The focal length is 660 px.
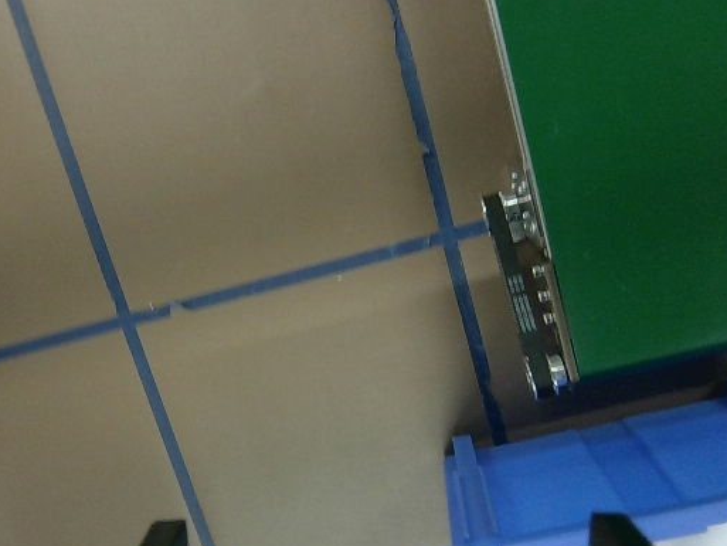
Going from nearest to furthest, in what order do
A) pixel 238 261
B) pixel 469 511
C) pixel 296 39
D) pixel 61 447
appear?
pixel 469 511 < pixel 296 39 < pixel 238 261 < pixel 61 447

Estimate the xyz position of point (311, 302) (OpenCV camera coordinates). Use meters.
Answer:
(-0.037, 0.021, 0.463)

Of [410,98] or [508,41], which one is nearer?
[508,41]

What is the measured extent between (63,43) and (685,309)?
16.69 inches

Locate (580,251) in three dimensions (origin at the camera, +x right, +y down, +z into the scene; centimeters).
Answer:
(12.0, -1.2, 37.1)

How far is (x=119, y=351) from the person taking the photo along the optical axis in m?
0.48

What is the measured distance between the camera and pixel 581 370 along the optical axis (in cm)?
38.5

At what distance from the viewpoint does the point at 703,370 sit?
17.81 inches

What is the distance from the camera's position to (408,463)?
0.48 metres

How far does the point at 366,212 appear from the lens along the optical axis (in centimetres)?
44.8

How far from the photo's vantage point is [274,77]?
435 mm

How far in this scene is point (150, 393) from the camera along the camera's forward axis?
485mm

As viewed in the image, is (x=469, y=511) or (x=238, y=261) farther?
(x=238, y=261)

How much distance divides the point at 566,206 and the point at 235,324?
9.39 inches

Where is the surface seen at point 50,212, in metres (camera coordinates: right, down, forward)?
(-0.223, -0.044, 0.463)

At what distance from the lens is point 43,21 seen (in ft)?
1.44

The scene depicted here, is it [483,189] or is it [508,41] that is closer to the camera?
[508,41]

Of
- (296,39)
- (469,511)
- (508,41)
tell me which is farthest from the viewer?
(296,39)

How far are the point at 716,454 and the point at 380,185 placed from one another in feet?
0.85

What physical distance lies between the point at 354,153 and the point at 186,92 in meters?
0.12

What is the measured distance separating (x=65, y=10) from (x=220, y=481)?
35.0 centimetres

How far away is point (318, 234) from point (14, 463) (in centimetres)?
30.5

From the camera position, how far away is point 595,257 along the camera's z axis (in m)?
0.37
